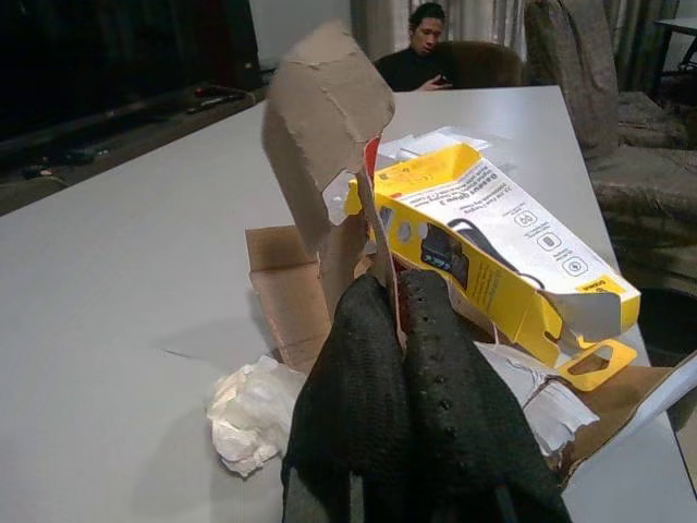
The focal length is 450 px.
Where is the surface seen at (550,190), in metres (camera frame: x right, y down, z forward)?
(0.202, -0.071, 0.458)

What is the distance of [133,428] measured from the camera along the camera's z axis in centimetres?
23.6

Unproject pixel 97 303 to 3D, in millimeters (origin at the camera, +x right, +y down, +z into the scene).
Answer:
(-206, 35, 352)

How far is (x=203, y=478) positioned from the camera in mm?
206

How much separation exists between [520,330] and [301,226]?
129 millimetres

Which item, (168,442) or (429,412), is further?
(168,442)

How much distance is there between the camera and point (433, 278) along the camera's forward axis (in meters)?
0.092

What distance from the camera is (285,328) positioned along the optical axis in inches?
9.53

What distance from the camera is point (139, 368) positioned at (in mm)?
279

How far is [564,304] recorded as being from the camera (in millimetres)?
202

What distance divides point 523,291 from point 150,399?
8.36 inches

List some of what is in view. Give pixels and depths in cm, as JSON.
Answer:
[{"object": "brown cardboard strip", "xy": [327, 121], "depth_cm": 11.4}]

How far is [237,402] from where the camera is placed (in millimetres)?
208

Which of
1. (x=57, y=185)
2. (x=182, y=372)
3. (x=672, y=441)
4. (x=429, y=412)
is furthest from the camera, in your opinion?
(x=57, y=185)

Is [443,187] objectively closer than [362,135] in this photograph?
No

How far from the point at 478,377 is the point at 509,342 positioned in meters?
0.162

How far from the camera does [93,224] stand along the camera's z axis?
1.641 ft

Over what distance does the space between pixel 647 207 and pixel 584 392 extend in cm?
103.1
